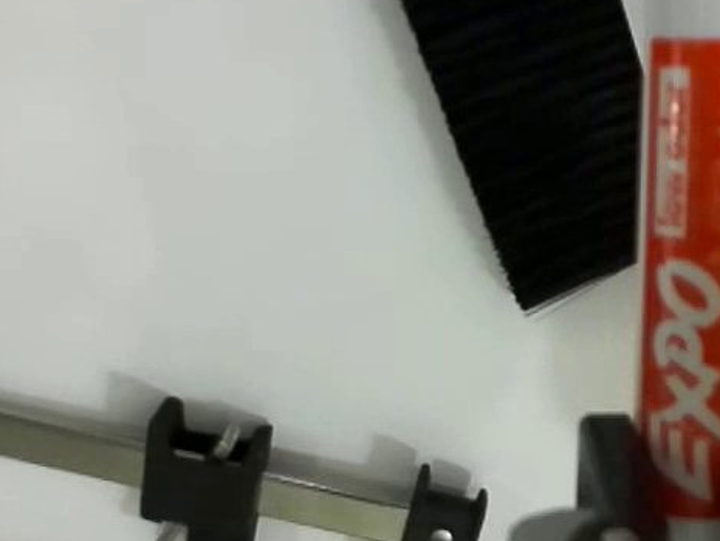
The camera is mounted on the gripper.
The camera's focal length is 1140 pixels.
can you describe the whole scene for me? a mostly empty white surface fills the view, with soft shadows around the things on it. a black ridged object comes in from the top, and a red expo marker stands upright along the right edge with something dark near its lower end. at the bottom left there's a metal bar with black fittings on it.
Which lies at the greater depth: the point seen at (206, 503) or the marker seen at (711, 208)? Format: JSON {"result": "point seen at (206, 503)"}
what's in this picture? a close-up of a white surface with a red expo marker on the right, a black ridged object at the top, and a metal bar with black fittings at the bottom.
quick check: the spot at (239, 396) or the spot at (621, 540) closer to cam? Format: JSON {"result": "spot at (621, 540)"}
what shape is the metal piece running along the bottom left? a long, straight, narrow bar
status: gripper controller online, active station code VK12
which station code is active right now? the active station code is VK12.
